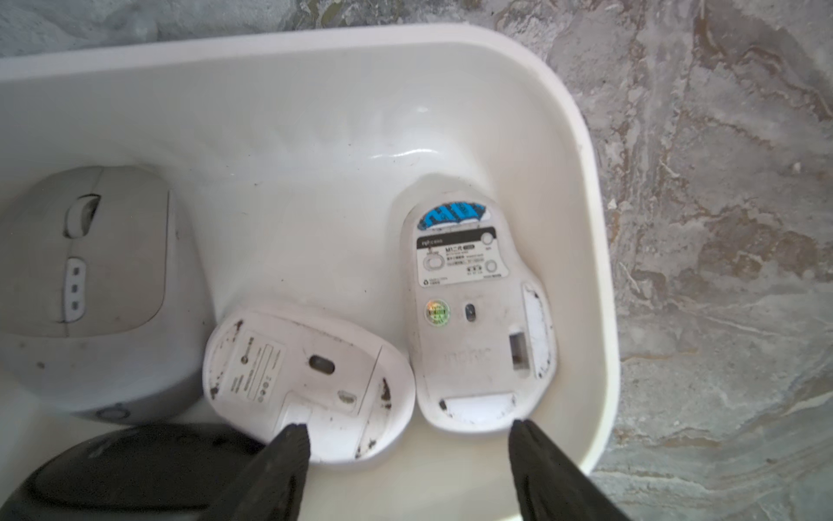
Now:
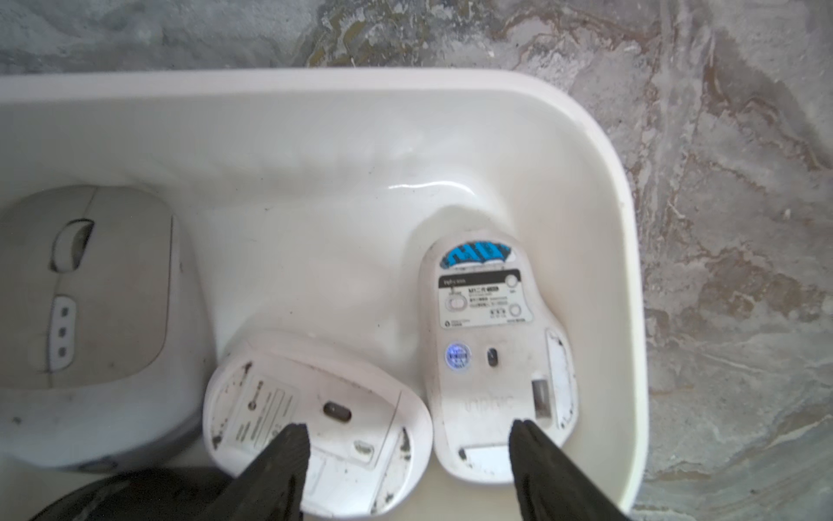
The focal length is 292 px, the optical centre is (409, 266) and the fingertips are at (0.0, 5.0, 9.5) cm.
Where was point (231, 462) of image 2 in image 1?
[227, 410]
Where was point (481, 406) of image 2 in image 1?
[460, 359]
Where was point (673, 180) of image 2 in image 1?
[665, 139]
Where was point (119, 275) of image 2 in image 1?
[122, 241]
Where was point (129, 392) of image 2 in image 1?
[134, 344]
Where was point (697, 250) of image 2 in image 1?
[694, 209]
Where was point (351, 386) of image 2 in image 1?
[334, 340]
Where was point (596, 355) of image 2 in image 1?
[569, 303]
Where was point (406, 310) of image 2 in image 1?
[389, 273]
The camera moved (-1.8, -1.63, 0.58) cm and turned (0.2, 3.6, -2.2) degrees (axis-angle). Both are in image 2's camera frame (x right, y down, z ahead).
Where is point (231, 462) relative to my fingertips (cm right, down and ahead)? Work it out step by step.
Same point in image 1: (227, 410)
Lens distortion: small
With the camera's turn undone = (227, 410) rotated by (-0.2, -3.6, 2.2) degrees = (194, 410)
Disparity in y = 410 - 462 = -52 px
Pixels from centre = 410 - 266 = 144 px
Depth = (focal length × move down - pixels from centre × move ahead) / disparity = (292 × (-1.63) - 144 × 0.58) / (-52) = (-475.96 - 83.52) / (-52) = -559.48 / (-52) = 10.8 cm
Right of the camera ≈ -6.6 cm
Down from the camera ≈ 6.8 cm
From the fingertips = (right, down, depth) - fingertips = (-6.6, 6.8, 10.8) - (0.0, 5.0, 9.5) = (-6.6, 1.8, 1.3) cm
If I closed now, would that point be between the fingertips? no
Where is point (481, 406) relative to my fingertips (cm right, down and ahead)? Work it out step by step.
Same point in image 1: (460, 359)
Lens distortion: small
With the camera's turn undone = (460, 359) rotated by (-0.2, -3.6, 2.2) degrees = (438, 361)
Disparity in y = 361 - 406 = -45 px
Pixels from centre = 361 - 266 = 95 px
Depth = (focal length × move down - pixels from centre × move ahead) / disparity = (292 × (-1.63) - 95 × 0.58) / (-45) = (-475.96 - 55.1) / (-45) = -531.06 / (-45) = 11.8 cm
Right of the camera ≈ 2.9 cm
Down from the camera ≈ 5.3 cm
From the fingertips = (right, down, depth) - fingertips = (2.9, 5.3, 11.8) - (0.0, 5.0, 9.5) = (2.9, 0.3, 2.3) cm
If I closed now, would that point be between the fingertips? no
